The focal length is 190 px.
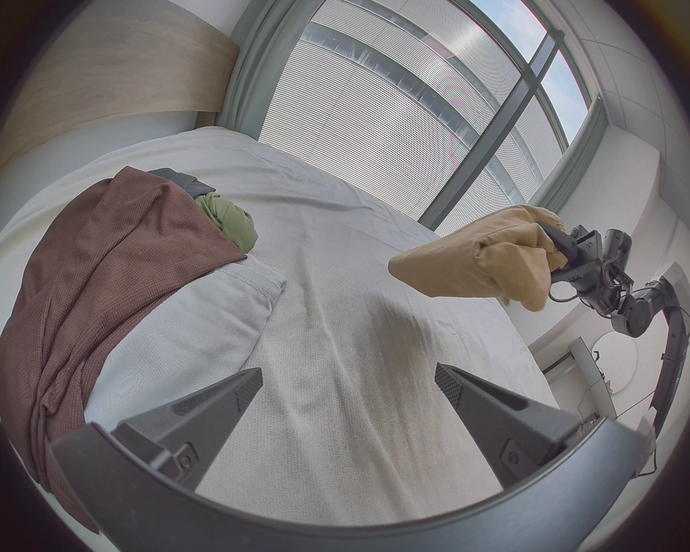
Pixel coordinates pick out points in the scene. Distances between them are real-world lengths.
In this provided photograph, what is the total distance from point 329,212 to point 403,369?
0.45m

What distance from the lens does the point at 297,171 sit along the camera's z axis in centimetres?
70.1

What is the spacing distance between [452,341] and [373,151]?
45.37 inches

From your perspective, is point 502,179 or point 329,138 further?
point 502,179

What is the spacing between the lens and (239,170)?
449 mm

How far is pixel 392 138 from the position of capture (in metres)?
0.99

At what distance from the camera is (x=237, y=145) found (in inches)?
24.28

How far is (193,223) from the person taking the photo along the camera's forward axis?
0.20 metres

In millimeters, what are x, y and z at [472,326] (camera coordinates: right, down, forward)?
(383, 150, 489)

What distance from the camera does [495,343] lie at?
1.660 feet

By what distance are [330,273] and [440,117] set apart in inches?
53.61

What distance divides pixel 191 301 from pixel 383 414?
25.2cm

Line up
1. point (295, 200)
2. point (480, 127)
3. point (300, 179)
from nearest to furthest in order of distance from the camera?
point (295, 200) → point (300, 179) → point (480, 127)

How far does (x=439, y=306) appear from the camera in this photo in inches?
18.41

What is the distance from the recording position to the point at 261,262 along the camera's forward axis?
275 millimetres

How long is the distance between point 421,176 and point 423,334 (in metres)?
1.24

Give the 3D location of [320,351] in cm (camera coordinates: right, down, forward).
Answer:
(-3.1, 9.3, 22.4)

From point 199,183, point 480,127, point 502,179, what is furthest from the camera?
point 502,179

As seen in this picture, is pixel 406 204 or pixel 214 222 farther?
pixel 406 204

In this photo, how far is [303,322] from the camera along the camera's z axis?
9.54 inches

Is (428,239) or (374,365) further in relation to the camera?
(428,239)

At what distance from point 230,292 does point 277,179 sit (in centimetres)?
48.9

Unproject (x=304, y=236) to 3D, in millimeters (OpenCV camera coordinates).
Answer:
(-86, -86, 383)
